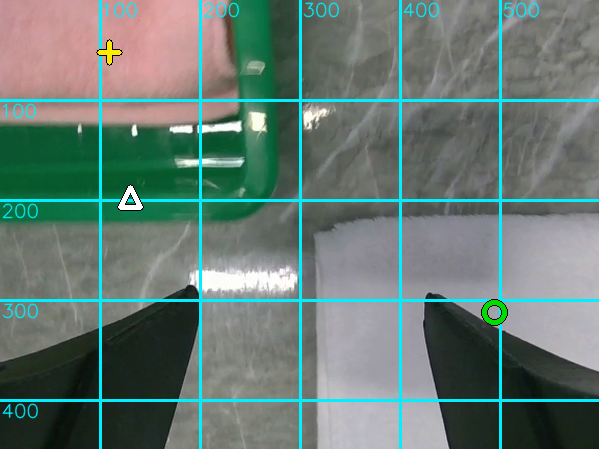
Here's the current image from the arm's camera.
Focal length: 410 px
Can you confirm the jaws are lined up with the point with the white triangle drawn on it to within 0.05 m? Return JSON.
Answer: {"answer": false}
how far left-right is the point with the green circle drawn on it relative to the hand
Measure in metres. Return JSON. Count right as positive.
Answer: {"right_m": 0.096}
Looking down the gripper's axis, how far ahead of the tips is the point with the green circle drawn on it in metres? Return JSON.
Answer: {"answer_m": 0.033}
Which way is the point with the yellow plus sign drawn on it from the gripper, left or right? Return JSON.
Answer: {"answer": "left"}
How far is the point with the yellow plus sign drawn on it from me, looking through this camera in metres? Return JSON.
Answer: {"answer_m": 0.161}
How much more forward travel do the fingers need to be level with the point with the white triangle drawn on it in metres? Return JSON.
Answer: {"answer_m": 0.025}
